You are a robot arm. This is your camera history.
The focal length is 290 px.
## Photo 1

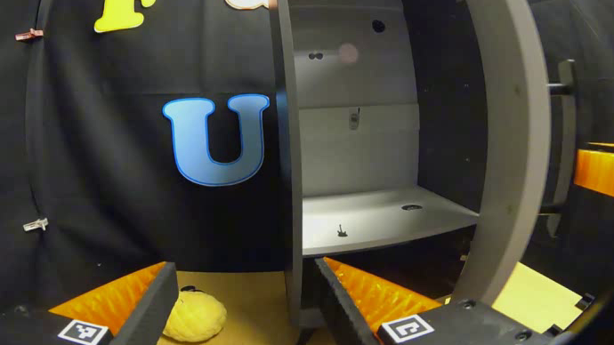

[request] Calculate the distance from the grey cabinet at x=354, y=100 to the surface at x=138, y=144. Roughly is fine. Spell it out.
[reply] twenty-five inches
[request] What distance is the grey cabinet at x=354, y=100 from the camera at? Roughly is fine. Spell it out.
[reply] twenty-seven inches
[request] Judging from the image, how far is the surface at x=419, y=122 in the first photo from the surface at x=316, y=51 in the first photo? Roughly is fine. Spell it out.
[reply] fourteen inches
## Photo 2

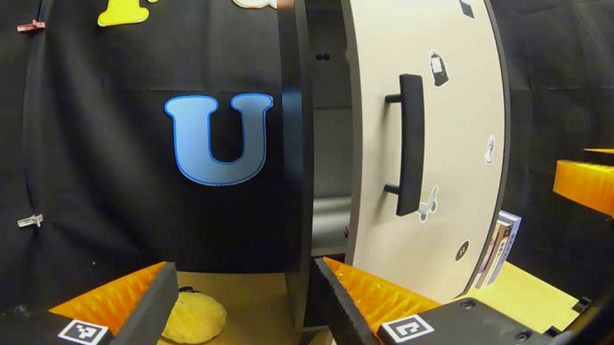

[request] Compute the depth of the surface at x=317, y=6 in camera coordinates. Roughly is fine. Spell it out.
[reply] twenty-four inches
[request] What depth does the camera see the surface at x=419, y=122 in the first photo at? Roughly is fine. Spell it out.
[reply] twenty-nine inches
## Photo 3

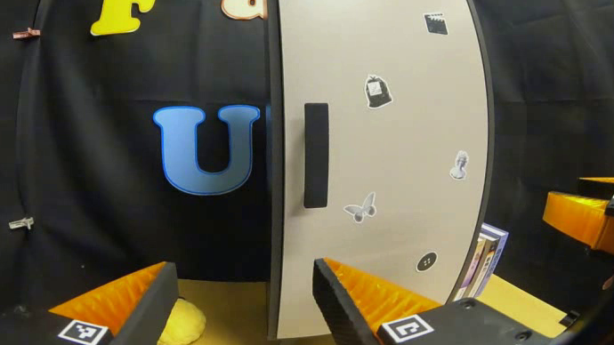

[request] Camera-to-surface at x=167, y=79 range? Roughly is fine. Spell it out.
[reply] twenty-nine inches
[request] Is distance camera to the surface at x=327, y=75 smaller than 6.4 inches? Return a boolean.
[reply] false
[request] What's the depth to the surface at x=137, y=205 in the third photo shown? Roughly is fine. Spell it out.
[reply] thirty inches
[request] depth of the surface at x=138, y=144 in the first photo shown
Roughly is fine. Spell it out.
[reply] twenty-nine inches
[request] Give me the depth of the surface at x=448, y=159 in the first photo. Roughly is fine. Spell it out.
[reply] twenty-four inches
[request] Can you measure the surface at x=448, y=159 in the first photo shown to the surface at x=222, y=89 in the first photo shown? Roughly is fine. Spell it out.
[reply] twenty-six inches
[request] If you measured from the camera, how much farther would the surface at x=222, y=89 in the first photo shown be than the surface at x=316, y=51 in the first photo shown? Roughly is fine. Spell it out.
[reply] six inches
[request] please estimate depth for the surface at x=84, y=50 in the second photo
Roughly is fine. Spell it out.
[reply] twenty-four inches
